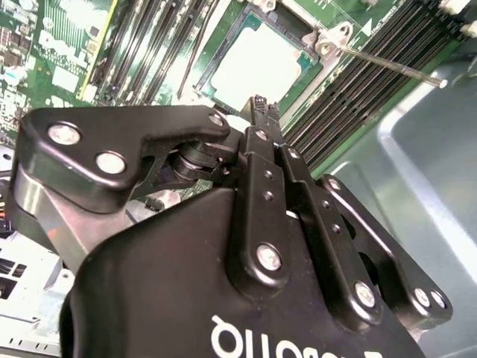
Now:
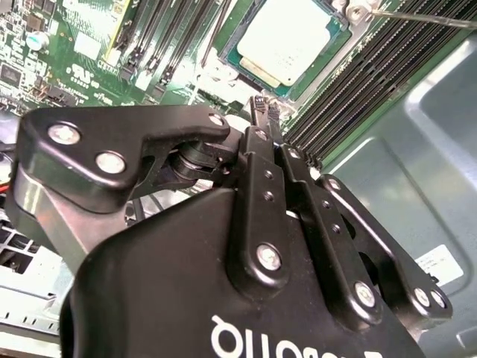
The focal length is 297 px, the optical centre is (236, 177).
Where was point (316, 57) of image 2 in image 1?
[289, 88]
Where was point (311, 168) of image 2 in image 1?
hidden
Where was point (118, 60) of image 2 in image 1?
[95, 93]
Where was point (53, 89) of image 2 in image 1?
hidden
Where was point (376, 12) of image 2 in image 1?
[345, 48]
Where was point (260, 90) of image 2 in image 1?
hidden
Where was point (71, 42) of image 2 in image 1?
[49, 75]
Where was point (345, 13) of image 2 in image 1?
[315, 48]
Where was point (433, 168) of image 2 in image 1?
[400, 199]
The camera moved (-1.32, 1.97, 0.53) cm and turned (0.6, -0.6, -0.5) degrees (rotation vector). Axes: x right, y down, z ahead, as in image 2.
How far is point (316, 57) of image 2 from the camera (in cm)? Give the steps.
In image 1: (289, 88)
Lens distortion: small
Without the rotation = (289, 88) rotated by (-0.6, 0.6, 0.5) degrees = (293, 92)
Parallax in y = 92 - 57 = 35 px
Pixels from centre = 92 - 177 = -85 px
Depth = (focal length * move down - pixels from centre * move ahead) / parallax = (297 * 1.97 - (-85) * 0.53) / 35 = (585.09 - (-45.05)) / 35 = 630.14 / 35 = 18.0 cm
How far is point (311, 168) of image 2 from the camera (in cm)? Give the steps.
In image 1: hidden, so can't triangulate
Depth by eye ~ 21.9 cm
